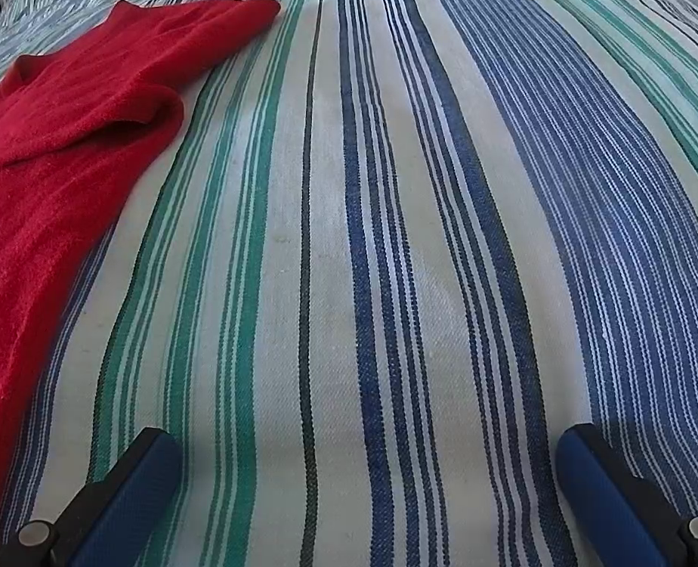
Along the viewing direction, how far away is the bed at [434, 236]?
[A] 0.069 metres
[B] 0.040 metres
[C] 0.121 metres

[C] 0.121 metres

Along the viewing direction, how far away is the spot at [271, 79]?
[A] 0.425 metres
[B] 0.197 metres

[B] 0.197 metres

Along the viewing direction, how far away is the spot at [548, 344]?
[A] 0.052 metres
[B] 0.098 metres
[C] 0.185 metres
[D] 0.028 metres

[B] 0.098 metres

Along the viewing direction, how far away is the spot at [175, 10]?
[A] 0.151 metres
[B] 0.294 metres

[B] 0.294 metres

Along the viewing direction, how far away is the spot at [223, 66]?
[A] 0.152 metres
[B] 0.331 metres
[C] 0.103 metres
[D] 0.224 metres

[D] 0.224 metres

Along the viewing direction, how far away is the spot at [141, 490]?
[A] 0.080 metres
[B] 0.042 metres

[A] 0.080 metres

